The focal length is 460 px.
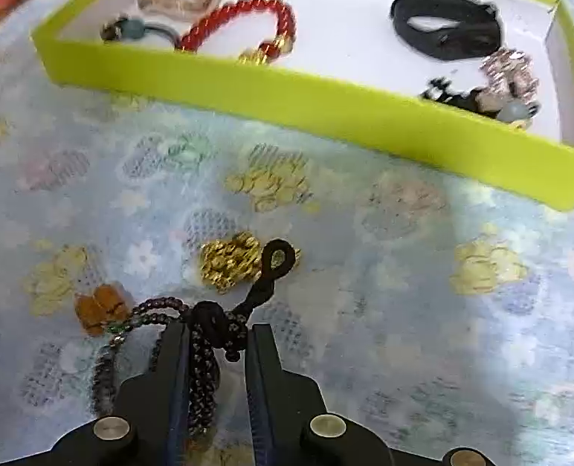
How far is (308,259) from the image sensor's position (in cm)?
15.9

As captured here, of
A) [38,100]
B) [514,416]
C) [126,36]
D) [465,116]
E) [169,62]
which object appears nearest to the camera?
[514,416]

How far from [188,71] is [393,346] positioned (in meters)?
0.138

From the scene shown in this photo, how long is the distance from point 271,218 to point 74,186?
0.086 m

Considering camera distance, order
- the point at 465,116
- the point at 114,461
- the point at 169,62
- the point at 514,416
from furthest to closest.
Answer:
the point at 169,62, the point at 465,116, the point at 514,416, the point at 114,461

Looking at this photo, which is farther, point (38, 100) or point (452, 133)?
point (38, 100)

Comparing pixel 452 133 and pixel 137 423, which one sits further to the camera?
pixel 452 133

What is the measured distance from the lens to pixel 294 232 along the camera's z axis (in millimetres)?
166

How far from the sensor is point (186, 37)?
9.06 inches

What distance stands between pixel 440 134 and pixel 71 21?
0.210 meters

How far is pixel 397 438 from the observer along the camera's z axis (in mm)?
124

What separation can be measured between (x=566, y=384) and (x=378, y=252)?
3.33 inches

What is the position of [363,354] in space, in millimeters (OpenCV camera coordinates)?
(25, 38, 140)

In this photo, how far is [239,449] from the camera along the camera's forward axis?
12.3 cm

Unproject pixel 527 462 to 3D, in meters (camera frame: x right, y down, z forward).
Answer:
(0.078, 0.071, 0.117)

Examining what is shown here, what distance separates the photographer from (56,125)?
0.664 ft

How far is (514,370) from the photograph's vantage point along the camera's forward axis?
0.441 ft

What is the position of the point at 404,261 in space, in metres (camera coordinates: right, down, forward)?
(0.042, 0.010, 0.158)

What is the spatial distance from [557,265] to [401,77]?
4.58 inches

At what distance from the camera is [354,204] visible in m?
0.172

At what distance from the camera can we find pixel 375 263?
158 millimetres

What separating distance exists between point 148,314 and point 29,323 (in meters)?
0.048

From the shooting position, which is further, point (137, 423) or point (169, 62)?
point (169, 62)
